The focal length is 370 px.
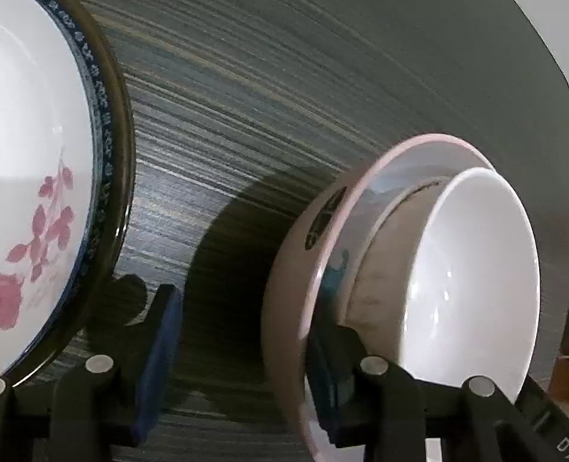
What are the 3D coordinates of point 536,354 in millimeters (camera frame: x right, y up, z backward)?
(337, -170, -383)

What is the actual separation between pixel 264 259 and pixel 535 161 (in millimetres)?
375

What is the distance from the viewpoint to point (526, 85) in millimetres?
369

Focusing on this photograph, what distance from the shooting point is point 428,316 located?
181 mm

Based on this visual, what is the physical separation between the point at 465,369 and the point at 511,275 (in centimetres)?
5.2

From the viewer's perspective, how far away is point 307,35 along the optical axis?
19.4cm

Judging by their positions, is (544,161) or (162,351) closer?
(162,351)

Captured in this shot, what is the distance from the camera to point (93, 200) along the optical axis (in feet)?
0.38

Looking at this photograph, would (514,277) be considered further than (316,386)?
Yes

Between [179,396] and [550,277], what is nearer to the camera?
[179,396]

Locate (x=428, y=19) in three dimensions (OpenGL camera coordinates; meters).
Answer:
(0.130, 0.176, -0.261)

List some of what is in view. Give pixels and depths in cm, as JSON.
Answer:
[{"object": "pink bowl", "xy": [286, 292], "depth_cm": 11.2}, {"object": "white bowl", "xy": [472, 280], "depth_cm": 17.2}, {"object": "dark striped table", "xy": [274, 23], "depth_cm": 18.4}]

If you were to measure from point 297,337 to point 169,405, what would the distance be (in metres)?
0.10

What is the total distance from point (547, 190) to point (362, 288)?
16.85 inches

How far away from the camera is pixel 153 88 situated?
15.1cm

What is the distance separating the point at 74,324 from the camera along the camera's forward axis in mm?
110

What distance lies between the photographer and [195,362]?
0.16 meters

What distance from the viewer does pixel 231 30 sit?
17.0 cm
